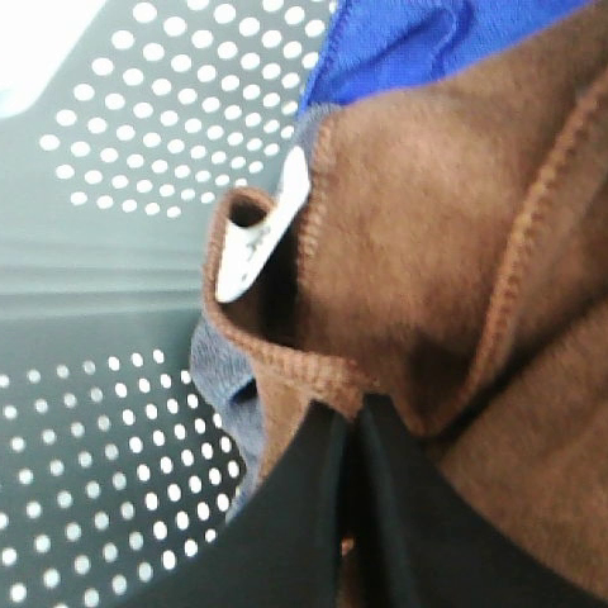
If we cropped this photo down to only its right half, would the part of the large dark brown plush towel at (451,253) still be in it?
yes

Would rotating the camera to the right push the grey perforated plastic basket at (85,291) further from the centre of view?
yes

